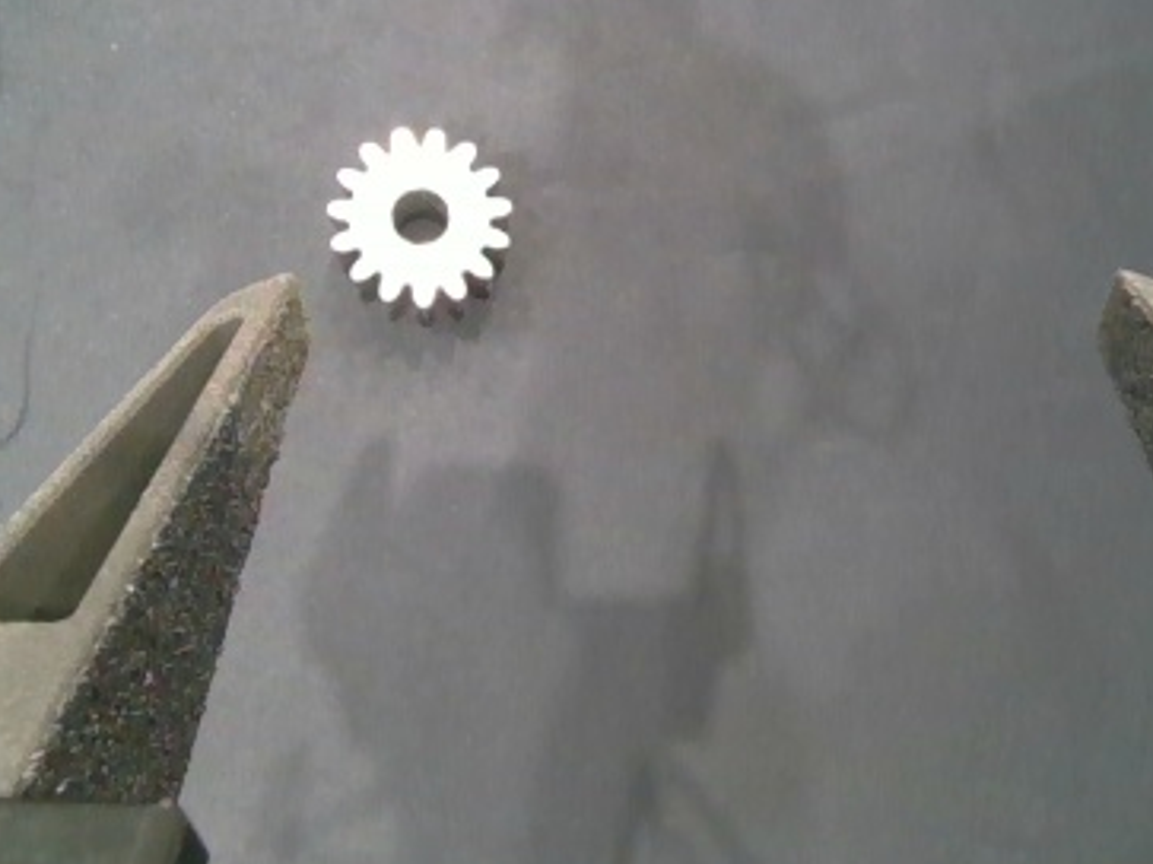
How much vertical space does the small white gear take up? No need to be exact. Approx. 0.03 m
